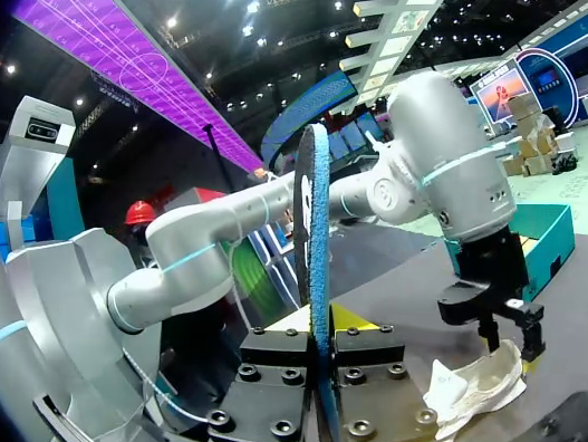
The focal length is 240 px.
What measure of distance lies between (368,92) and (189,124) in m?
6.21

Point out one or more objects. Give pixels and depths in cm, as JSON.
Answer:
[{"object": "insole", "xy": [319, 242], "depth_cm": 9.2}]

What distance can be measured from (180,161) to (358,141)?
6006mm

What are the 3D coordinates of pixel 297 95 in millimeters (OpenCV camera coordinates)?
(18, -4321, 7373)

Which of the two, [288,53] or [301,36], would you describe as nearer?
[301,36]

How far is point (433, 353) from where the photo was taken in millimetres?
429

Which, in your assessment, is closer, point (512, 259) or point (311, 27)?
point (512, 259)

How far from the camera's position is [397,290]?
0.84 metres

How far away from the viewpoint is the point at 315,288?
0.09 m

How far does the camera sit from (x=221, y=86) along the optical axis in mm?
5969

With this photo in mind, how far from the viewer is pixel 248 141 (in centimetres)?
798.7

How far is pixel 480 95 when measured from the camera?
5120mm

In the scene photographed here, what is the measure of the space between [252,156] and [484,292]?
8.28 meters

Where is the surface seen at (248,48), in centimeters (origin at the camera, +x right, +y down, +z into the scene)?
(-135.3, -450.4, 496.4)

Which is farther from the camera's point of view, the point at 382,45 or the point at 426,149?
the point at 382,45

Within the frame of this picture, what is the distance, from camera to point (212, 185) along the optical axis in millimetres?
7379

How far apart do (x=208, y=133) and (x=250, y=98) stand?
1840 millimetres

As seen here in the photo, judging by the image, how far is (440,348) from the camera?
428 millimetres
